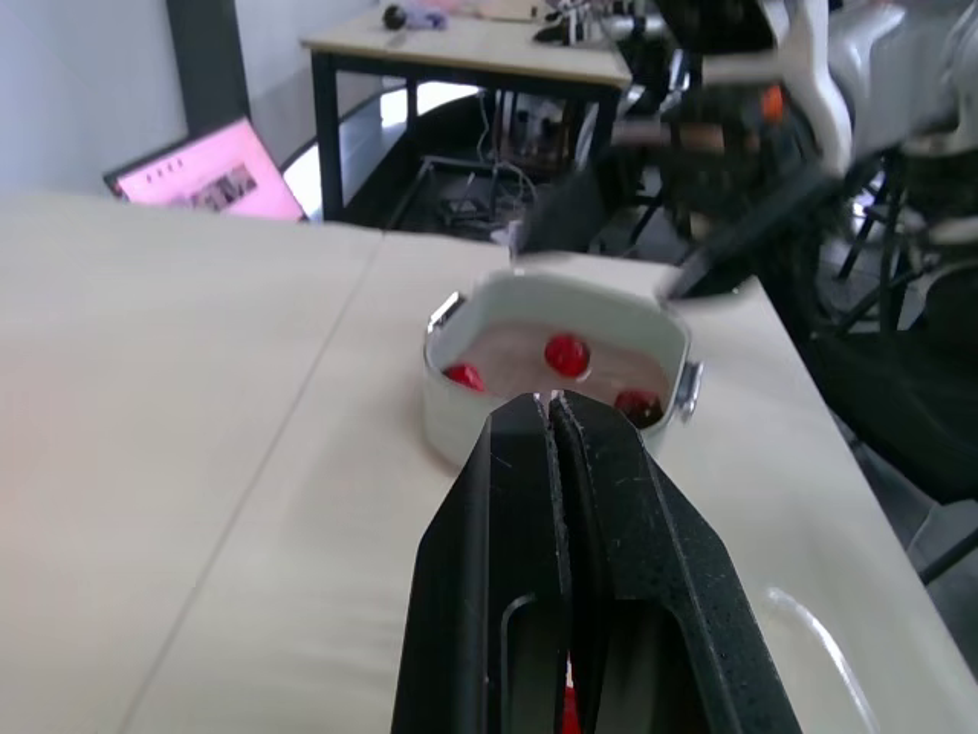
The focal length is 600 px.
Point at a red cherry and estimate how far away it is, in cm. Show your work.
Location: (569, 355)
Endpoints: (544, 355), (589, 355)
Apparent span = 589 - 544 = 45 px
Actual span: about 2.9 cm
Distance from the camera = focal length * actual span / apparent span = 600 * 2.9 / 45 = 38.7 cm
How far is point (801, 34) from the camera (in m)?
0.204
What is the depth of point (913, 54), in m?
0.240
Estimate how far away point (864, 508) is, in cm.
38.7
